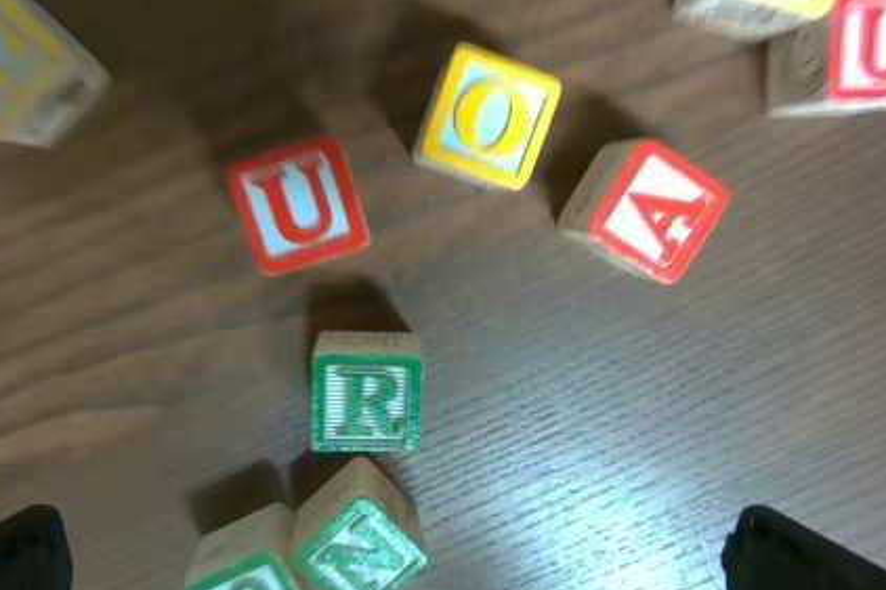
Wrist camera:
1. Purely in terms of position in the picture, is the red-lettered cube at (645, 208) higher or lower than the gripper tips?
higher
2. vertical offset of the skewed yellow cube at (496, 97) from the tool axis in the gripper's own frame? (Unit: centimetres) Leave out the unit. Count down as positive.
-4.3
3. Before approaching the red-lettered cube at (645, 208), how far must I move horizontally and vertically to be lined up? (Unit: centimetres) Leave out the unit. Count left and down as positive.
-6.9, -1.5
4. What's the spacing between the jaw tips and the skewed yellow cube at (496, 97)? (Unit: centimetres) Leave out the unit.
12.2
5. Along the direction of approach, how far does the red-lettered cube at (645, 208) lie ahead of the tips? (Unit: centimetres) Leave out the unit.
10.4
